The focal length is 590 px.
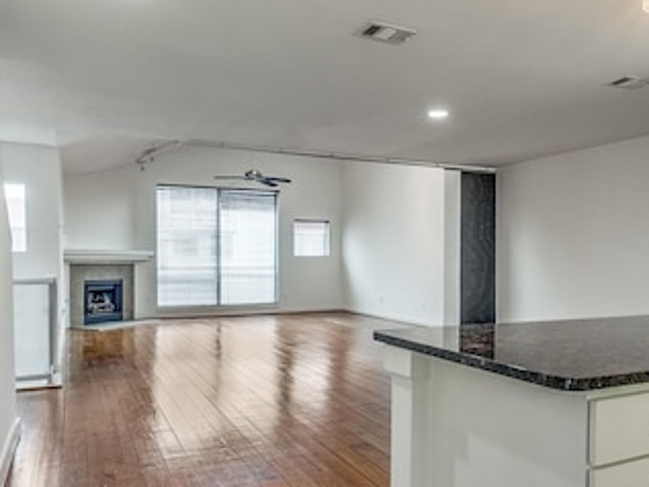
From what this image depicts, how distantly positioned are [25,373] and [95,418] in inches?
52.2

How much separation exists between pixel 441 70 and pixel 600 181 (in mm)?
3389

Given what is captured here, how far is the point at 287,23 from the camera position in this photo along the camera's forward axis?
10.6ft

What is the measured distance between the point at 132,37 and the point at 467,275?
575 centimetres

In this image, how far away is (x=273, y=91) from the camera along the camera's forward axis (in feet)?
14.8

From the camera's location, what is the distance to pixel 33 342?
5.18 meters

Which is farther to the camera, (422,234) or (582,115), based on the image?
(422,234)

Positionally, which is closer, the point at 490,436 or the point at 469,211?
the point at 490,436

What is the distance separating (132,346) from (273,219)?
4832 millimetres

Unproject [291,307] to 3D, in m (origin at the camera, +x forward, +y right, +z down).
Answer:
(11.89, -0.61, 1.33)

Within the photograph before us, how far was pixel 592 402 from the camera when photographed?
1.17 metres

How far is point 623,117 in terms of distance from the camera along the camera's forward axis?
16.5ft

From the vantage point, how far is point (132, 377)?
5.69 m

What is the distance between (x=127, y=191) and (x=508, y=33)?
8659 millimetres

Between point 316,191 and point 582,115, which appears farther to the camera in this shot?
point 316,191

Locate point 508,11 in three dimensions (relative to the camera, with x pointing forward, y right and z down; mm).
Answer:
(2939, 933, -1155)

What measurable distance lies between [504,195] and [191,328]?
520cm

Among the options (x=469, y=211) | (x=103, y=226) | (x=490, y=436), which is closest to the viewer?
(x=490, y=436)

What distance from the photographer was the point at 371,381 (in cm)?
522

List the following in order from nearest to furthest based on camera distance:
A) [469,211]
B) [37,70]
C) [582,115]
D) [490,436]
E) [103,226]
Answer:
[490,436] → [37,70] → [582,115] → [469,211] → [103,226]

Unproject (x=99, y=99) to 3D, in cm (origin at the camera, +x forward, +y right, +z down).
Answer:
(489, -173, -111)

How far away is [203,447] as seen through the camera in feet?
11.7

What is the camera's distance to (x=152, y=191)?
1088cm
